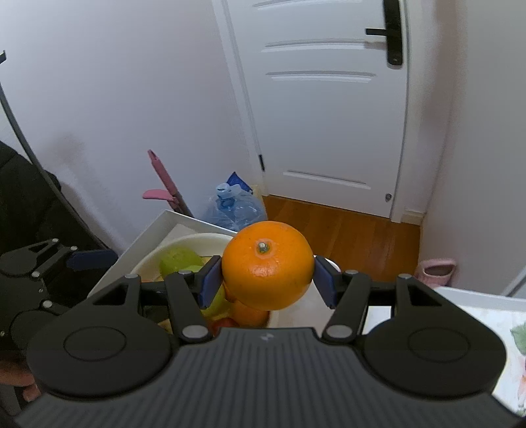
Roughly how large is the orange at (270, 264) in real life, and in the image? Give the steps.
True size ≈ 4.9 cm
Endpoints: (227, 286), (309, 245)
Apparent size = √((309 − 227)² + (286 − 245)²) = 92 px
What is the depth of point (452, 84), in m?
0.654
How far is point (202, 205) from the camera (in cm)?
113.3
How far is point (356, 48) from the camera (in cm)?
76.9
